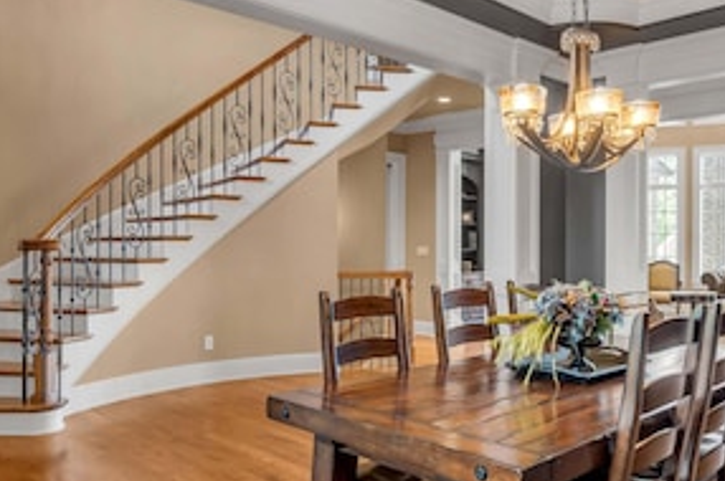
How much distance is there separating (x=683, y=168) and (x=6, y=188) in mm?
9944

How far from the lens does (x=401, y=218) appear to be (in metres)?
9.79

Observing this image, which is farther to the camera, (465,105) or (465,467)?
(465,105)

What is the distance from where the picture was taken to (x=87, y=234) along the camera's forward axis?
21.7 feet

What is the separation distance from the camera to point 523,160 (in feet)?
16.9

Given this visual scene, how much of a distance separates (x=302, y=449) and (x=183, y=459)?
2.14ft

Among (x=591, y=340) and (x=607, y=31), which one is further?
(x=607, y=31)

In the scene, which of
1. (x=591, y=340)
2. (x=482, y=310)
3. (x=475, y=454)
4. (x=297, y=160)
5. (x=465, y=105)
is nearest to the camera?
(x=475, y=454)

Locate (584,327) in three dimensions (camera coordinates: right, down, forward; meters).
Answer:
(0.78, 0.31, 2.39)

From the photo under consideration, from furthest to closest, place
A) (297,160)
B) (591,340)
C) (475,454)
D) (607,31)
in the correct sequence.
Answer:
(297,160) → (607,31) → (591,340) → (475,454)

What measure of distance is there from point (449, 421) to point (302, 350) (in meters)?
5.15

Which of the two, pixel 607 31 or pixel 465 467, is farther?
pixel 607 31

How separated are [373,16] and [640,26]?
2.03 m

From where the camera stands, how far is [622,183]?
538cm

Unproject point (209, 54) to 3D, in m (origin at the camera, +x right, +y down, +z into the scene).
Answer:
(-1.44, -1.82, 7.22)

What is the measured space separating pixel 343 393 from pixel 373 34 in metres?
2.46

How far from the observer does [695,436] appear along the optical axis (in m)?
2.02

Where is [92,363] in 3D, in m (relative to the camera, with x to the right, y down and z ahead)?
(-1.95, 0.91, 5.54)

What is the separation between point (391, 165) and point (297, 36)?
2.78 metres

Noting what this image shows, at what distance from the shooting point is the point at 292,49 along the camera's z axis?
682 centimetres

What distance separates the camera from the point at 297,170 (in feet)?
20.9

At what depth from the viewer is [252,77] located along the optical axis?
270 inches

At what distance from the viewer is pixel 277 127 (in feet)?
24.2
